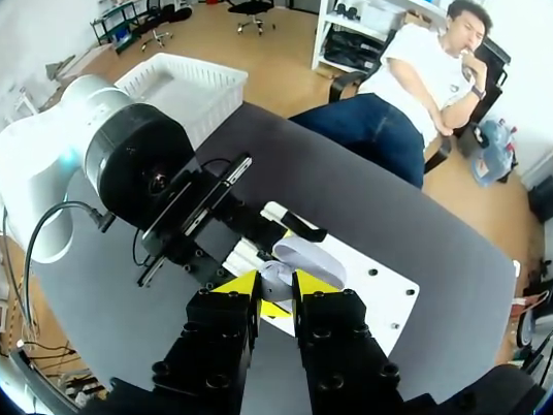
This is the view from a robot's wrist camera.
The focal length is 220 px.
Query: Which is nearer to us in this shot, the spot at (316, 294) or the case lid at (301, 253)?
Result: the spot at (316, 294)
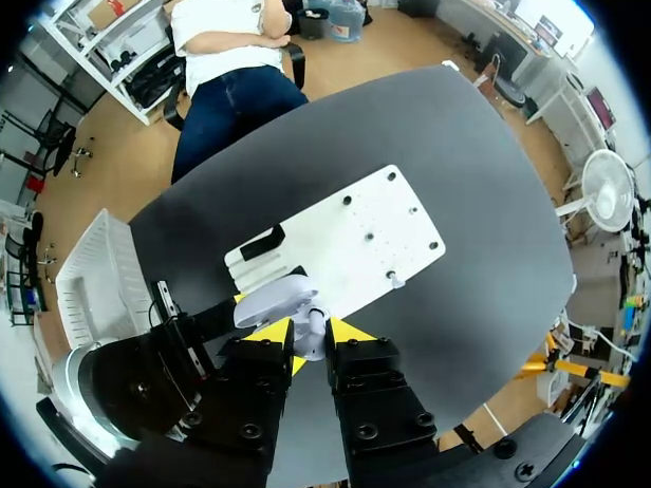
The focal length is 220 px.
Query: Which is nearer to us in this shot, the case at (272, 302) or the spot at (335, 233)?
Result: the case at (272, 302)
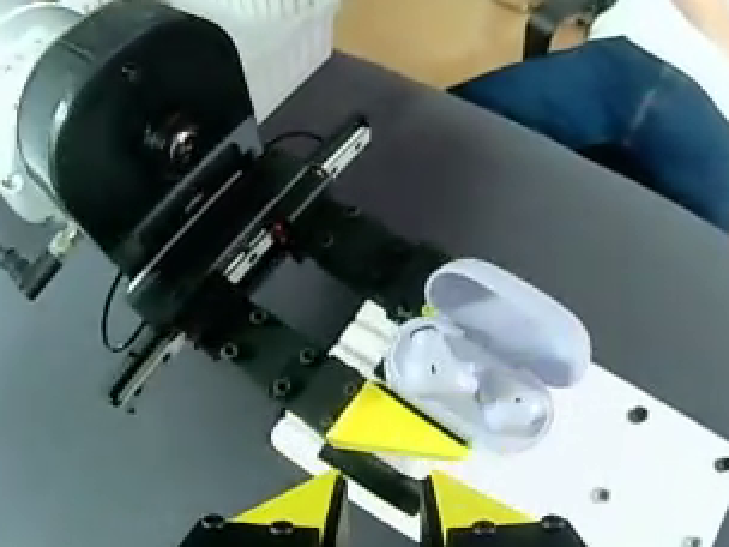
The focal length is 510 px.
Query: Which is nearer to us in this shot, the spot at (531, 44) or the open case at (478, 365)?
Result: the open case at (478, 365)
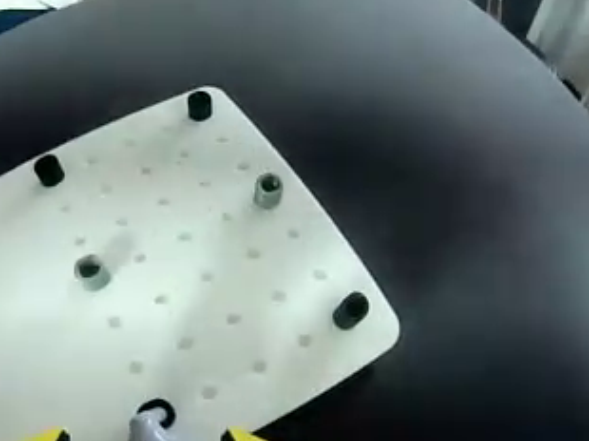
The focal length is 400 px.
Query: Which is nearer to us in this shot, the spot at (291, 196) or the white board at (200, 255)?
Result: the white board at (200, 255)
